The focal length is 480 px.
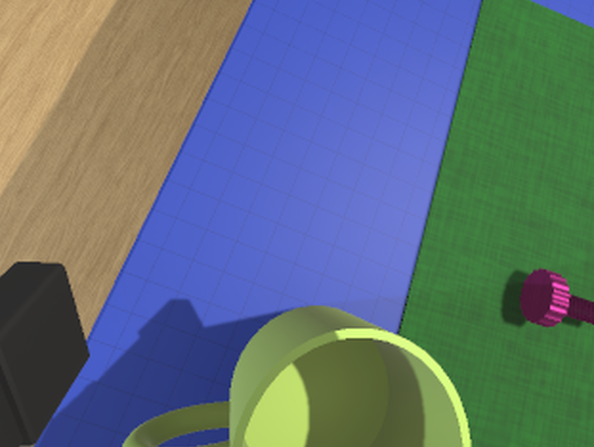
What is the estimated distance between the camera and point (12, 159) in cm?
112.6

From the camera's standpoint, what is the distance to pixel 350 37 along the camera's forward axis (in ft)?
0.856

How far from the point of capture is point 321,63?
25.8cm

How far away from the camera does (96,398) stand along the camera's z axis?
9.28 inches

